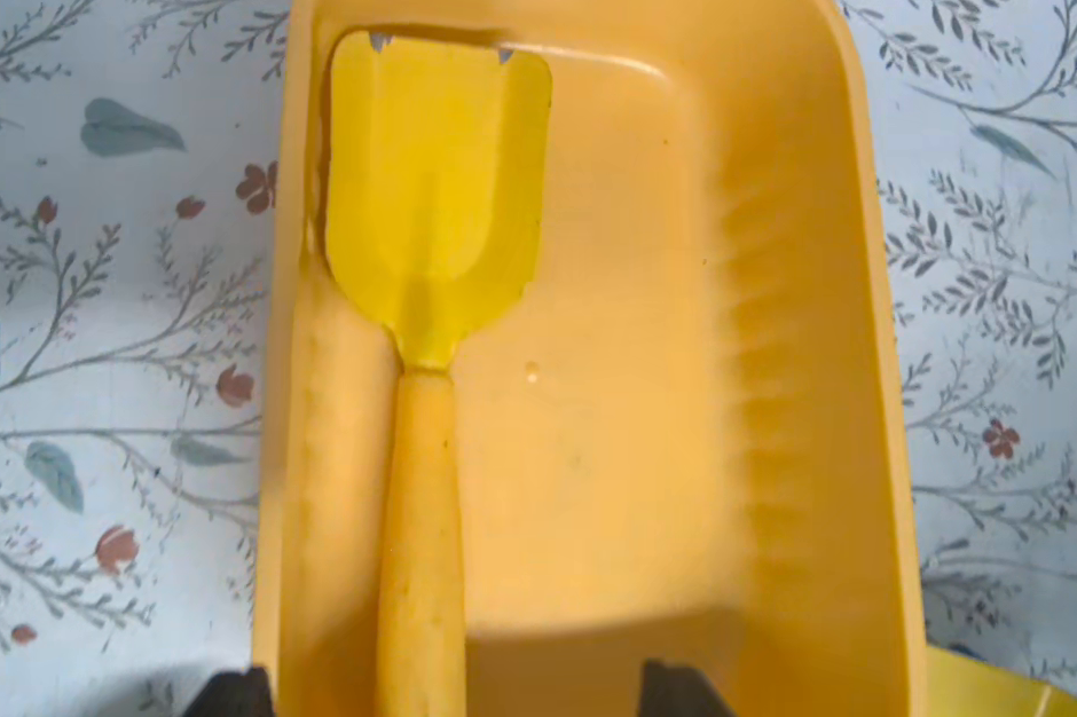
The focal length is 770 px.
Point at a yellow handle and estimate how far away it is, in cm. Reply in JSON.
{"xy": [418, 566], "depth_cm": 20.7}
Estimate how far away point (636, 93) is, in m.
0.274
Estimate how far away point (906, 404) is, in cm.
27.3
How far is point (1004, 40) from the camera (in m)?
0.318
